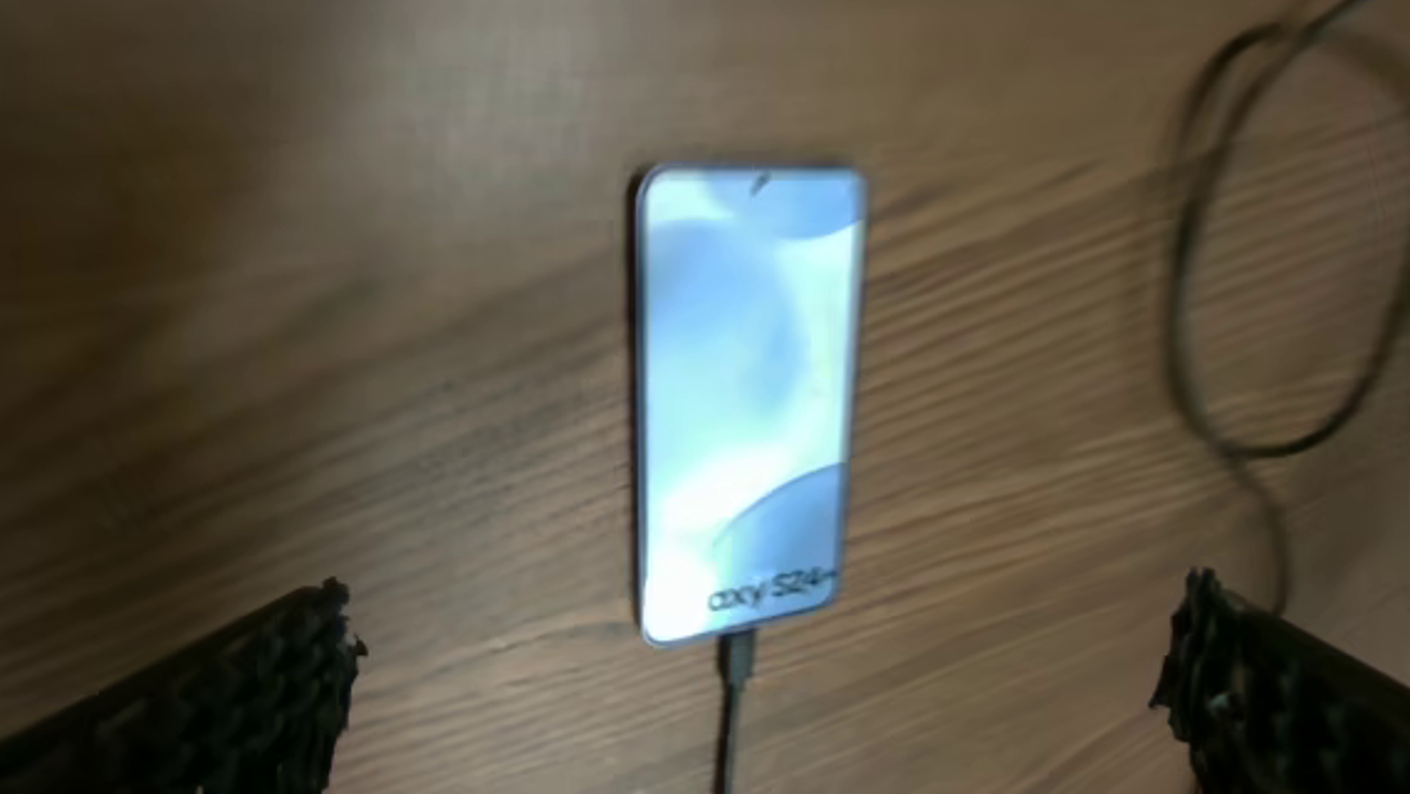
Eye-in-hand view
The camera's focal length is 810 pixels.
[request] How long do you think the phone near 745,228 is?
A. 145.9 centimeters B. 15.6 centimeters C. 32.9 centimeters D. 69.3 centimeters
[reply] B.
